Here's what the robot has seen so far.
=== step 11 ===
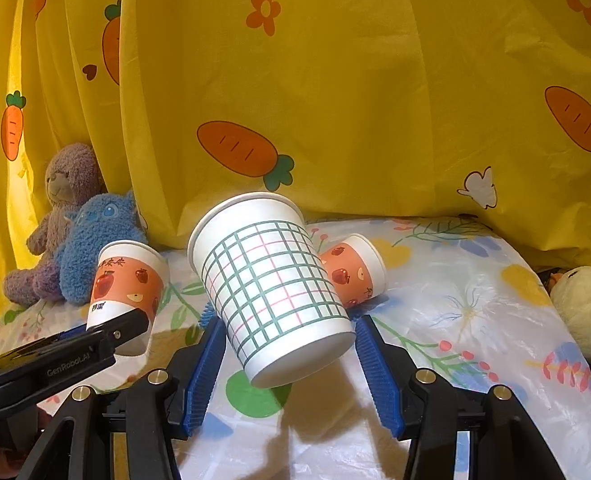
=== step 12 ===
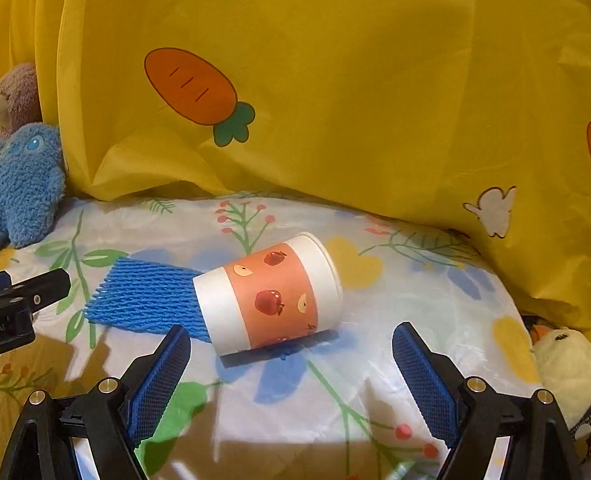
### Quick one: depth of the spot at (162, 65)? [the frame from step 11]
approximately 30.8 cm

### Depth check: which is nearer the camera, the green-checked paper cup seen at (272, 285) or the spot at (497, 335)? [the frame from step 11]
the green-checked paper cup seen at (272, 285)

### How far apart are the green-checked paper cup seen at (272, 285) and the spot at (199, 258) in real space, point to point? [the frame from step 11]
approximately 4.6 cm

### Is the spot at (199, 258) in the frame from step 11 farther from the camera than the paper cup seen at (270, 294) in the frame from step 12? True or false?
false

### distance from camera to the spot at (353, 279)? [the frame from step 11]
approximately 24.7 cm

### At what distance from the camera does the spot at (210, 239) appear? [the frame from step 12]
approximately 27.1 cm

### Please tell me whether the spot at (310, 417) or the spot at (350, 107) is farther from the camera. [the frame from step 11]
the spot at (350, 107)

